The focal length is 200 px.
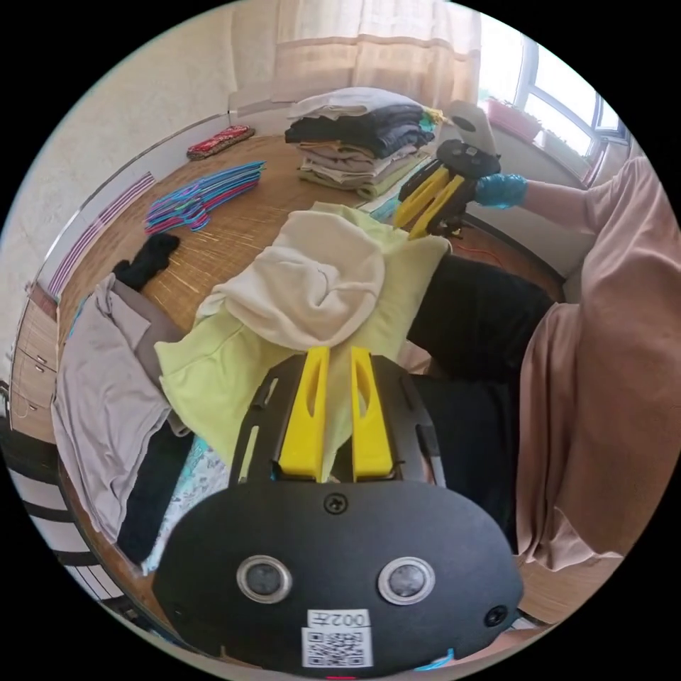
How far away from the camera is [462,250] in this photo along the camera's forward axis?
1.260m

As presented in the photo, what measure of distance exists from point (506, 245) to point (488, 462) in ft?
6.897

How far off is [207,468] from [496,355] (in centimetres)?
57.1

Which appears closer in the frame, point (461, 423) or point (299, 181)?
point (461, 423)

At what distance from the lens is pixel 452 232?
1252mm

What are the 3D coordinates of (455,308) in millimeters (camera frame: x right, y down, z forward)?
(173, -59, 283)

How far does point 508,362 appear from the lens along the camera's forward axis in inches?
8.93

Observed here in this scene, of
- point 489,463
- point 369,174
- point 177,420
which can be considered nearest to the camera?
point 489,463

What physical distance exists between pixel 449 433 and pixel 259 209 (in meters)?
0.709

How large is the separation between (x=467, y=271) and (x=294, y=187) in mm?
644

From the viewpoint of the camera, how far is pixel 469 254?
1.245 meters

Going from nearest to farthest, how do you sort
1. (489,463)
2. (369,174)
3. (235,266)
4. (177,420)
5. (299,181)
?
(489,463) → (177,420) → (235,266) → (369,174) → (299,181)

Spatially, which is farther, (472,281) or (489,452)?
(472,281)

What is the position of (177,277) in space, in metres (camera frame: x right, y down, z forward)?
(-0.433, -0.180, 0.394)

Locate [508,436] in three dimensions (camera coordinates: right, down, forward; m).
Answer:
(0.196, 0.107, 0.176)

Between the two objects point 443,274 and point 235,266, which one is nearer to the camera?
point 443,274

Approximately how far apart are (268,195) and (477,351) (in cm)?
75.5

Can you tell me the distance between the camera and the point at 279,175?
0.631 metres

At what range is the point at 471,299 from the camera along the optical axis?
26.8 centimetres

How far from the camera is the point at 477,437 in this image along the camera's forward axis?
7.33 inches

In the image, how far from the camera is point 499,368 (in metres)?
0.240

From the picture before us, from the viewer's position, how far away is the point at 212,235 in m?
0.458

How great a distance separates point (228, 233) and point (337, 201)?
0.332m
